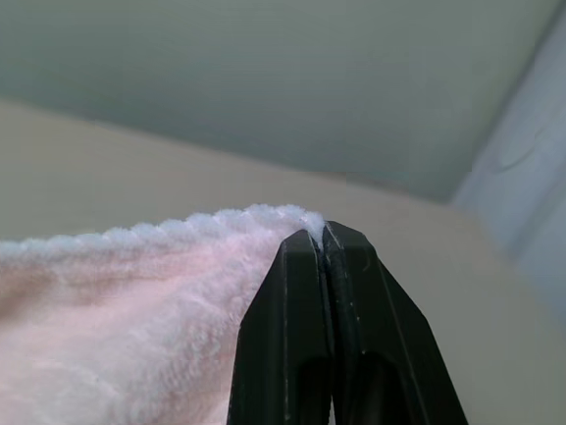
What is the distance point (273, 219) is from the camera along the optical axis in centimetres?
9.4

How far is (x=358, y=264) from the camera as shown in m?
0.07

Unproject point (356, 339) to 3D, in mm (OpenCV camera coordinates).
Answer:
(12, 20, 61)

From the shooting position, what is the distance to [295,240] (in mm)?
85

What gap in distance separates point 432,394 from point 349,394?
1.3 centimetres

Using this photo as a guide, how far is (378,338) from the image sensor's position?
0.201ft

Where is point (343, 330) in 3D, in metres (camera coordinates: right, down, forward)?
(0.010, 0.020, 0.065)

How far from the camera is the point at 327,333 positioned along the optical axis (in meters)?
0.07

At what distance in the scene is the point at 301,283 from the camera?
0.07 meters

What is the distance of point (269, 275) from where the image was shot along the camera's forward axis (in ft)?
0.25

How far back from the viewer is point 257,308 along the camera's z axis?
70 mm

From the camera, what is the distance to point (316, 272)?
0.241ft

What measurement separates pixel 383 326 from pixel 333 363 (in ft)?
0.03

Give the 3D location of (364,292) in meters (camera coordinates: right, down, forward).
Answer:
(0.015, 0.014, 0.069)
